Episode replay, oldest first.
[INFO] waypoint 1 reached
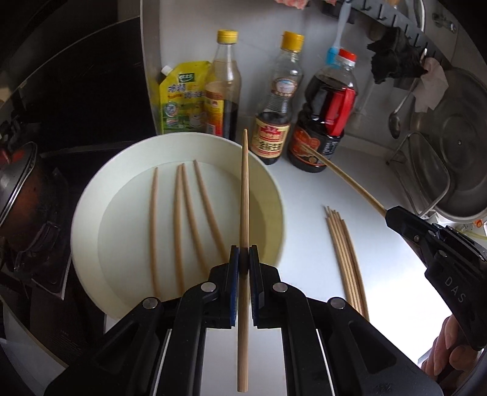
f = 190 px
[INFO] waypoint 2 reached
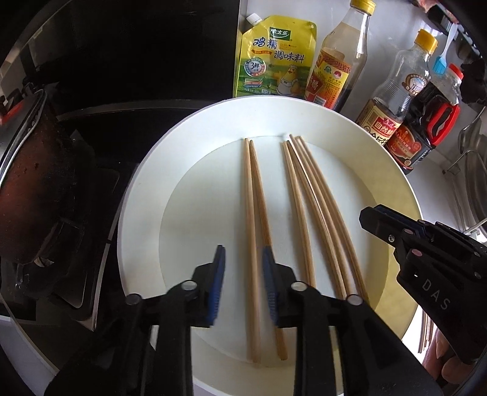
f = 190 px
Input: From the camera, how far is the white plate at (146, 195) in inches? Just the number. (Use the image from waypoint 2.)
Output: 5.4
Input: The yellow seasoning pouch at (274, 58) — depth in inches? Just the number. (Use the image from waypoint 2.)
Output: 9.6
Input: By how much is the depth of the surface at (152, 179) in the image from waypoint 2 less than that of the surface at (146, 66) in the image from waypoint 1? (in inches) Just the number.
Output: 3.8
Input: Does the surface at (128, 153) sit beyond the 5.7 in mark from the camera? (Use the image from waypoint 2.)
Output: Yes
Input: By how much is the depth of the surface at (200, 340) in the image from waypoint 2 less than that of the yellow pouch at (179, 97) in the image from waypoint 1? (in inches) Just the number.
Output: 8.8
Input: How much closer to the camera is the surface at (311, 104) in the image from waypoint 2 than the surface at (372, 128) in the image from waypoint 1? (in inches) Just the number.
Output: 8.5
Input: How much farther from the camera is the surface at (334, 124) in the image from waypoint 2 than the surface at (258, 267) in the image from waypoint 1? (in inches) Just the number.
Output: 4.2
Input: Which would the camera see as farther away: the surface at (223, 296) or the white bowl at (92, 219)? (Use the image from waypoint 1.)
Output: white bowl at (92, 219)
